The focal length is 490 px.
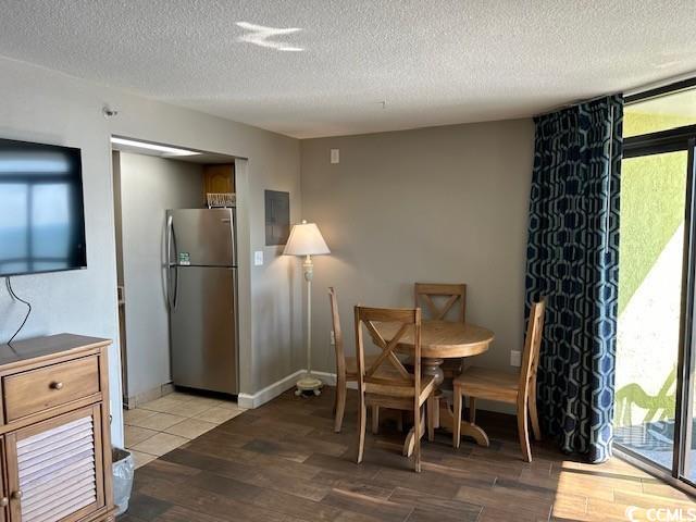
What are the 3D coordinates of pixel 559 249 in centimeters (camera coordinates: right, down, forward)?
(150, -8, 345)

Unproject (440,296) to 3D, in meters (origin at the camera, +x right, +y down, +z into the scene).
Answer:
(0.79, 0.30, 4.12)

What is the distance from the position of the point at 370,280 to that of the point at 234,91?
2.11 m

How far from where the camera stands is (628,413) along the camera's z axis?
330 cm

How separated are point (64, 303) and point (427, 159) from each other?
291 cm

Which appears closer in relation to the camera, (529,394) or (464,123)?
(529,394)

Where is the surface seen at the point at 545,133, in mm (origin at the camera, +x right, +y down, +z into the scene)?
(1457, -943, 3586)

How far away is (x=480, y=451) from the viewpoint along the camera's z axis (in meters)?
3.29

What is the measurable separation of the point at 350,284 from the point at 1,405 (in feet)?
9.72

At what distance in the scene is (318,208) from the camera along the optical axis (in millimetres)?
4656

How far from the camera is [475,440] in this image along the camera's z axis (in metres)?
3.44

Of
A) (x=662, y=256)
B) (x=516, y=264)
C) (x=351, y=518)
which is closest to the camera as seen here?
(x=351, y=518)

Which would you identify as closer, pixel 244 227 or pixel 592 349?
pixel 592 349

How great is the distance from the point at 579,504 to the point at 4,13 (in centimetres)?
354

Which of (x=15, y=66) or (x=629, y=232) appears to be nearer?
(x=15, y=66)

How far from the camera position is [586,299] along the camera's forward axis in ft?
10.5

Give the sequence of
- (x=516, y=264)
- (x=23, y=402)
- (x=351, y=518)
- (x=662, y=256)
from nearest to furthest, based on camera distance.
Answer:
(x=23, y=402) → (x=351, y=518) → (x=662, y=256) → (x=516, y=264)

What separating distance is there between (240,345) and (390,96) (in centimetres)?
240

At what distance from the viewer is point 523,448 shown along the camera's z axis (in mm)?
3154

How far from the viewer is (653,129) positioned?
9.88 feet

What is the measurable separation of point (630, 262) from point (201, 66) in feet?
9.53

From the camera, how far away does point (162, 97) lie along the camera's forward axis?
3.08 metres

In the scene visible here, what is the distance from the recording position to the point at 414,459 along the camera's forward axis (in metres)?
3.14
